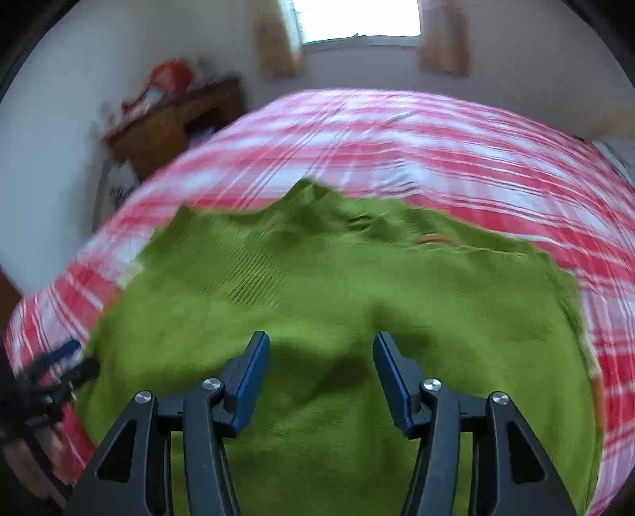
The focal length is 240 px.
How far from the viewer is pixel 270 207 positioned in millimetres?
221

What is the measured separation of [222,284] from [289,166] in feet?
0.762

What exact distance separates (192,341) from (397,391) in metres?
0.140

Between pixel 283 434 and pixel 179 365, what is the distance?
0.084m

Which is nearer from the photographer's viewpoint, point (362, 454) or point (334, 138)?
point (362, 454)

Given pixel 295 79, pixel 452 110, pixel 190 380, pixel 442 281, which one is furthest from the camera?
pixel 295 79

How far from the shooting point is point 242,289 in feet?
0.589

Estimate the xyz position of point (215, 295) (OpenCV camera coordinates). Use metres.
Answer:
(-0.082, 0.018, 0.180)

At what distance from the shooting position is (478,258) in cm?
16.5

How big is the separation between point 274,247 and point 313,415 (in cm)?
13.8

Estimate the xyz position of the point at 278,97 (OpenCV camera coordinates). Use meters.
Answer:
(-0.359, -1.517, 1.695)

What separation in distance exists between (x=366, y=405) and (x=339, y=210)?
6.64 inches

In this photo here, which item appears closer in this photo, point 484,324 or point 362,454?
point 362,454

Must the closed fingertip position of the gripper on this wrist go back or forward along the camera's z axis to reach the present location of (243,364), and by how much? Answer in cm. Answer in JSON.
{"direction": "back", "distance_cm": 4.1}

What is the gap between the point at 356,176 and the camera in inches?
11.43

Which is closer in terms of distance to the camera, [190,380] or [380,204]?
[190,380]

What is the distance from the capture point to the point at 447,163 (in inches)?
11.71

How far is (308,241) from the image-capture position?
0.199 m

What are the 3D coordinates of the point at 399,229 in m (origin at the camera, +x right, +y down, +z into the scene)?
(0.068, -0.037, 0.198)

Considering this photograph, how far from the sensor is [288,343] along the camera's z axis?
138mm

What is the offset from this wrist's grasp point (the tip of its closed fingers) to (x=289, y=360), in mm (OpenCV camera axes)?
(-18, 14, 3)

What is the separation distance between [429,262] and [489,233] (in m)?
0.081

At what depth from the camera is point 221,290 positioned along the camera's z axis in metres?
0.182

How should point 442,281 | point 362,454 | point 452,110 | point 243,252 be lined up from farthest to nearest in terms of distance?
point 452,110, point 243,252, point 442,281, point 362,454

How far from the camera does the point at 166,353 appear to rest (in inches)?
5.60

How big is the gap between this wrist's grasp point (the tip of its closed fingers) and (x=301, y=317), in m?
0.029

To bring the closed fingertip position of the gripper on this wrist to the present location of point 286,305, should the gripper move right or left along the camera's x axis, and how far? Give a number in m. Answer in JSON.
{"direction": "left", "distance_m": 0.023}
